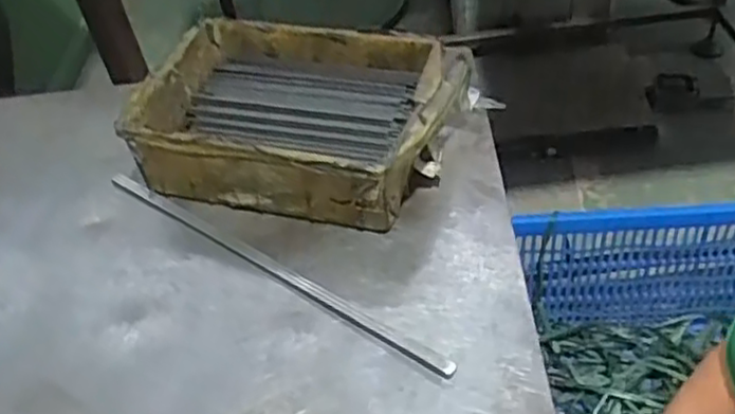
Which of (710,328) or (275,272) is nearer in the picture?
(275,272)

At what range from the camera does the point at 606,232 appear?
3.941ft

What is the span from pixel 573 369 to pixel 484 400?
0.827 meters

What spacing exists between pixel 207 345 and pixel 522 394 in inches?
8.97

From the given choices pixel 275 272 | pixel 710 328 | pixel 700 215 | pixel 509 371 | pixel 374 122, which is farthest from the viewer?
pixel 710 328

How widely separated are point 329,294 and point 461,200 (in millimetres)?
147

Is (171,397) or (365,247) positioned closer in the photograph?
(171,397)

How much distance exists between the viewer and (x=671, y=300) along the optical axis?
130.9cm

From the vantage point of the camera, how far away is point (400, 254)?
587 millimetres

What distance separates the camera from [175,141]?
599 millimetres

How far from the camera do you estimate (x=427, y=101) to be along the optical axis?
59.5 cm

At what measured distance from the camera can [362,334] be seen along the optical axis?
537 millimetres

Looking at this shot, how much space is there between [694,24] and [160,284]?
190.6cm

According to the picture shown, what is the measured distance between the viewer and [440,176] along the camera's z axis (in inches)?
25.10

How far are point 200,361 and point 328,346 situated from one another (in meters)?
0.092

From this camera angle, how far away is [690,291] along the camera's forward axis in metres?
1.295

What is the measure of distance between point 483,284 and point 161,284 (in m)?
0.251

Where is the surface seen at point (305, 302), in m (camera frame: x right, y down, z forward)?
(-0.047, 0.072, 0.561)

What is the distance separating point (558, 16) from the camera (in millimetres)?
1909

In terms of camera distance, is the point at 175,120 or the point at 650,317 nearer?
the point at 175,120

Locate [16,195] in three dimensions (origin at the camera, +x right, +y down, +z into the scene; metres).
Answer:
(-0.315, -0.010, 0.682)

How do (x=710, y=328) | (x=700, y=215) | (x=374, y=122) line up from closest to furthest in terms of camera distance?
(x=374, y=122) → (x=700, y=215) → (x=710, y=328)

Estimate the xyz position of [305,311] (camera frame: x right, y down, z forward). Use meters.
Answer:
(-0.046, 0.078, 0.556)
